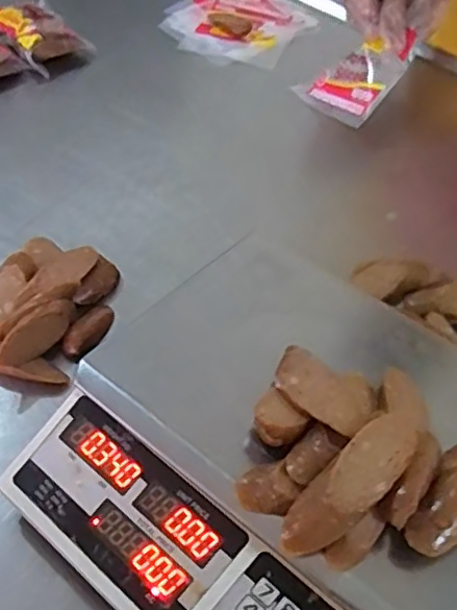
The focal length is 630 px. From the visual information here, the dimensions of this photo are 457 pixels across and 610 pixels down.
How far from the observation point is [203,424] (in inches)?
18.61

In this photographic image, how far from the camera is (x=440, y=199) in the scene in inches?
35.15

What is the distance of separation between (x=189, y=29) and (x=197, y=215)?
17.96 inches

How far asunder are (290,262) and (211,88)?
532 millimetres

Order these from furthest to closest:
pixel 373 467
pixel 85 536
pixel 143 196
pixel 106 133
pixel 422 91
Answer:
pixel 422 91
pixel 106 133
pixel 143 196
pixel 85 536
pixel 373 467

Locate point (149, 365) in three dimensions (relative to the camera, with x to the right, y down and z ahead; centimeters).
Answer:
(-6.3, 4.8, 48.7)

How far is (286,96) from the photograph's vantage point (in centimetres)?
102.1

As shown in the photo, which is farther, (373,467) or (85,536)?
(85,536)

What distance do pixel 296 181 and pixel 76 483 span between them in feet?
2.065

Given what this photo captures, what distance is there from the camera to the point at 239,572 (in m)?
0.409

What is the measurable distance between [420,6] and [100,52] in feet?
1.485

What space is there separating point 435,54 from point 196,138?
1.313 ft

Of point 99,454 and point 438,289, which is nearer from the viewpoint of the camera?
point 99,454

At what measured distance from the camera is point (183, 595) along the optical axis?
40.8cm

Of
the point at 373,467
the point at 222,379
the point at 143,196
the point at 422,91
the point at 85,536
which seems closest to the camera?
the point at 373,467

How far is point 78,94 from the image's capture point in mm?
962

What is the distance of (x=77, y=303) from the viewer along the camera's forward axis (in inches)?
24.65

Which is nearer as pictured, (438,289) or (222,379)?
(222,379)

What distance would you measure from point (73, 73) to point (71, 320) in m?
0.524

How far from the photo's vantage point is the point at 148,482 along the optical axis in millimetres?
448

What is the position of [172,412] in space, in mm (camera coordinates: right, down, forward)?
(-44, 82, 470)

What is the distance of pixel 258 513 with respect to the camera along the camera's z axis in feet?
1.379

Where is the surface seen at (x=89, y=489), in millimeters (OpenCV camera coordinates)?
(-104, 137, 446)
